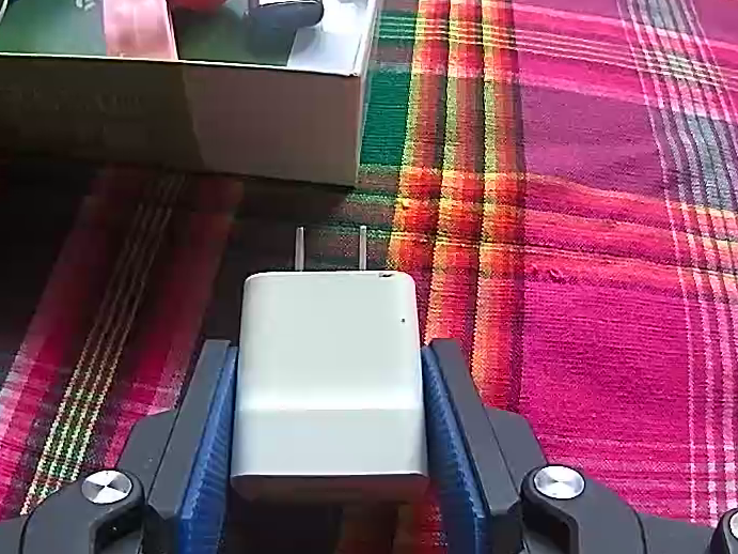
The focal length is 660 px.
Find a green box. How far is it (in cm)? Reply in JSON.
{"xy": [288, 112], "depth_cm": 14.2}
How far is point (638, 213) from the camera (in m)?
0.152
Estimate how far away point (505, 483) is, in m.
0.078
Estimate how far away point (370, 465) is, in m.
0.100
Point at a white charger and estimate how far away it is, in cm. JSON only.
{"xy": [330, 349], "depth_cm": 11.2}
